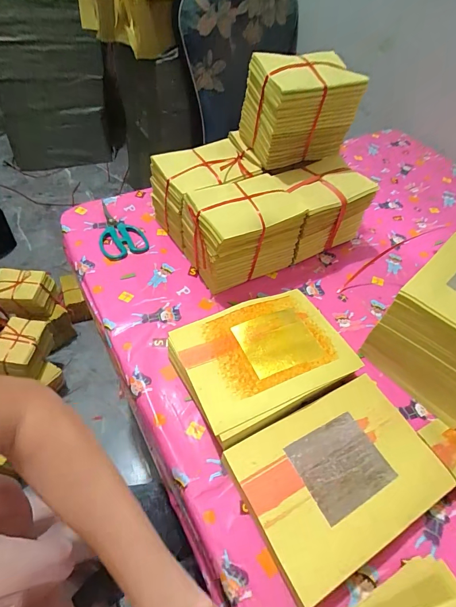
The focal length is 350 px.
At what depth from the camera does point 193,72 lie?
1118 mm

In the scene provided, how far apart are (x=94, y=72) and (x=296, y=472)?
1.850 meters

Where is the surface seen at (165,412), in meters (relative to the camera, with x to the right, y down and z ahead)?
(-0.082, 0.144, 0.460)

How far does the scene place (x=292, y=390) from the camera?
442mm

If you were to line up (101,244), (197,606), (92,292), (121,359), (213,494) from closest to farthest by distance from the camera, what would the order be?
(197,606), (213,494), (121,359), (92,292), (101,244)

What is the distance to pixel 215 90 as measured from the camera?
3.869ft

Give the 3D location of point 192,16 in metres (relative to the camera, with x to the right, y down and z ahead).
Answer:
(-0.100, -0.801, 0.977)

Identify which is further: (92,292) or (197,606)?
(92,292)

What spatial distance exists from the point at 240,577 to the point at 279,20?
140.3 centimetres

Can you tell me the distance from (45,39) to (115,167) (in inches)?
24.84

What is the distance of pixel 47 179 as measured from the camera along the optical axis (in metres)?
2.066

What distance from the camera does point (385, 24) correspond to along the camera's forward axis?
1208 mm

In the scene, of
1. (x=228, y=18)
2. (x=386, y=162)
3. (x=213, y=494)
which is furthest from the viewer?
(x=228, y=18)

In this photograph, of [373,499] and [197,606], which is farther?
[373,499]

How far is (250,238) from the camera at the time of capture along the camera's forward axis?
523mm

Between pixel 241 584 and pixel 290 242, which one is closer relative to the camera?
pixel 241 584

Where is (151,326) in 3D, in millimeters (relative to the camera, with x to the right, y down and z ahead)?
(-117, 36, 539)

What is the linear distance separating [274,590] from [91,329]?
116.3cm

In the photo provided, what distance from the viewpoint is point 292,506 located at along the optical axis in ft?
1.238

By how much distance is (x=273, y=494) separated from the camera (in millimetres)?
383

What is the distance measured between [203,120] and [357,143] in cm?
70.2

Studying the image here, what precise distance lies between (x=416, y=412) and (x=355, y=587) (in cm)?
23.2

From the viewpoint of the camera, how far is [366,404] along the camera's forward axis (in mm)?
459
